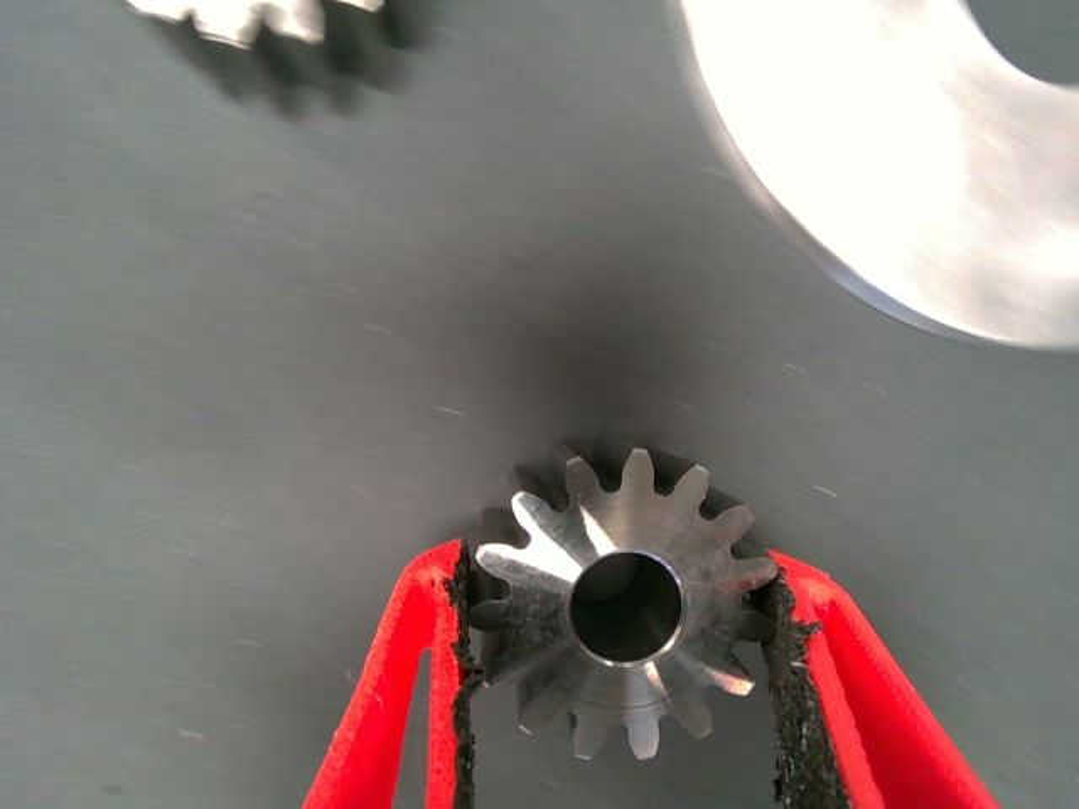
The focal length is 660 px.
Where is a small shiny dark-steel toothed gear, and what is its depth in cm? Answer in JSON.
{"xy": [624, 614], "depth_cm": 9.3}
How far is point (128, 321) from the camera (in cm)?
10.2
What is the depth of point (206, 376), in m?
0.103
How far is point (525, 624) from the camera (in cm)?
8.9
